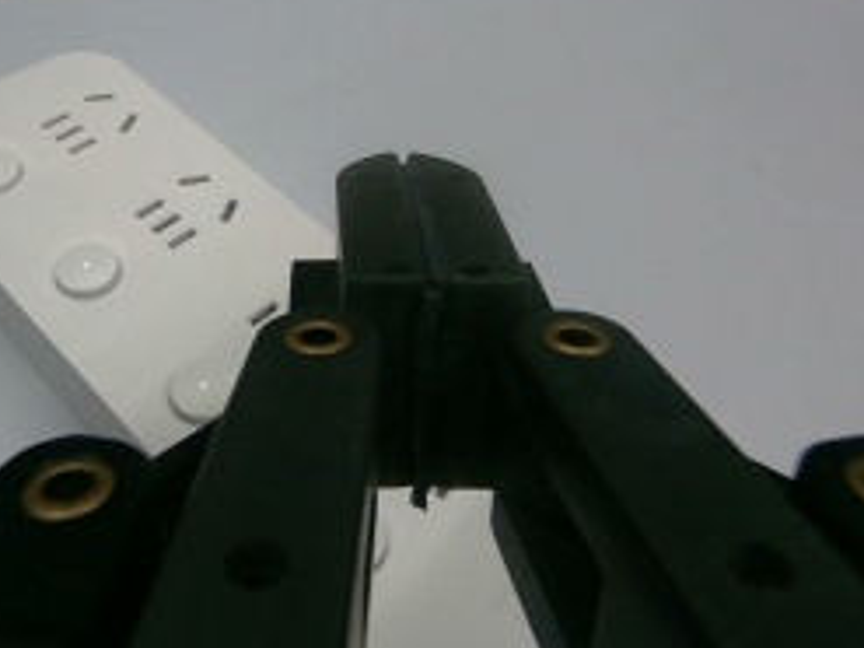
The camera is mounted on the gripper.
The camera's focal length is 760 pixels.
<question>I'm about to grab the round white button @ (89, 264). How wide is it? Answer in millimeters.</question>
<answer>14 mm</answer>
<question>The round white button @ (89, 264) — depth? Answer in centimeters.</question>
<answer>17.2 cm</answer>
